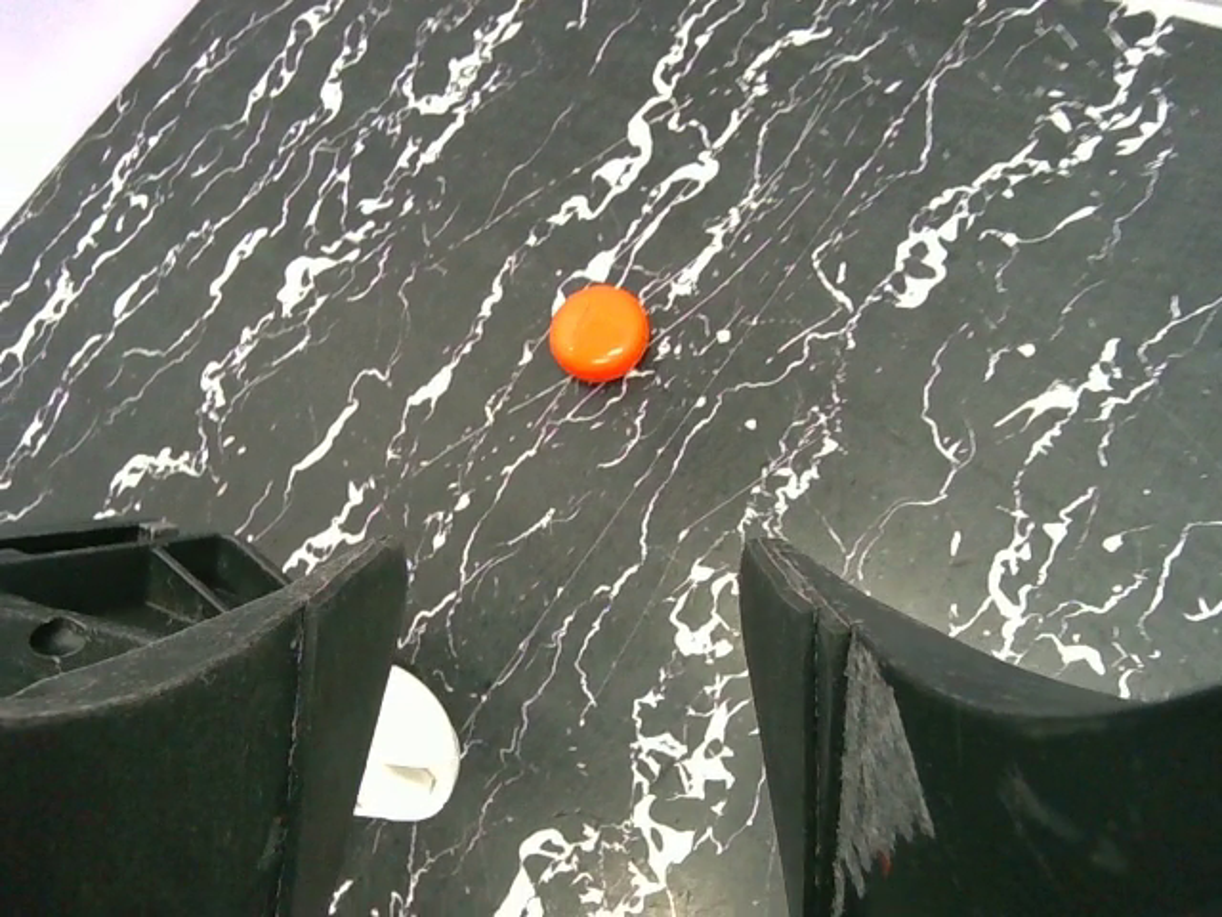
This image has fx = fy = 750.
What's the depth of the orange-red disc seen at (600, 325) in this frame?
36.5 cm or so.
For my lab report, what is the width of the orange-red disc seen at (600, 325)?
It's about 4.8 cm across.
